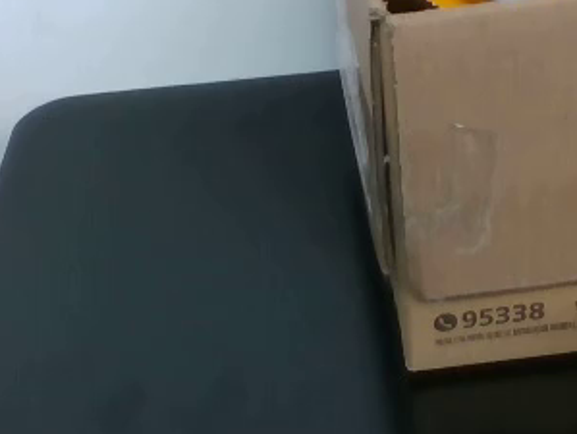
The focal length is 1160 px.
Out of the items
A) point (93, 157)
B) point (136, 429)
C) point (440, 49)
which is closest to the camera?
point (440, 49)

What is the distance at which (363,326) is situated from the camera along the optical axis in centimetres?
46.5

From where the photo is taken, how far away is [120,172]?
22.99 inches

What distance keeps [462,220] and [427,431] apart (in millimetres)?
77

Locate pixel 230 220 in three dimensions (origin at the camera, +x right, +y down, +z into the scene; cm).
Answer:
(-2.7, 0.2, 53.7)

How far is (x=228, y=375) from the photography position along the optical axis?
1.474ft

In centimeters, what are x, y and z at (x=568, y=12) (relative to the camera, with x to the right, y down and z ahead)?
(8.6, -6.3, 36.5)

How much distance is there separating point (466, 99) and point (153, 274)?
7.46 inches

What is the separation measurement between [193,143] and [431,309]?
0.21m

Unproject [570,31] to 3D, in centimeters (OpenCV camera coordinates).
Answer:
(8.7, -5.7, 36.7)

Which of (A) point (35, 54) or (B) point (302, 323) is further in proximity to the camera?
(A) point (35, 54)

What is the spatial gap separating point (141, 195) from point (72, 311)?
8.8cm

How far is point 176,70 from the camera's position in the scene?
2.175 feet

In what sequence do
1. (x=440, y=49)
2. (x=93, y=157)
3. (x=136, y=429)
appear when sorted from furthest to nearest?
1. (x=93, y=157)
2. (x=136, y=429)
3. (x=440, y=49)

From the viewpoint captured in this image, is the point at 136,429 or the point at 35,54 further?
the point at 35,54

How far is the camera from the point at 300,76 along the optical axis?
64.0 centimetres

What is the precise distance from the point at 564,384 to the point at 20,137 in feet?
1.09

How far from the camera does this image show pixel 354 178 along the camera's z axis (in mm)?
554

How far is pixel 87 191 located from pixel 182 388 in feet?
0.53

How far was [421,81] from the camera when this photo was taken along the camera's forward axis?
36.7 cm

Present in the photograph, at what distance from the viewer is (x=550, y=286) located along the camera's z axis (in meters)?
0.42

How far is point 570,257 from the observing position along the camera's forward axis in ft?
1.35
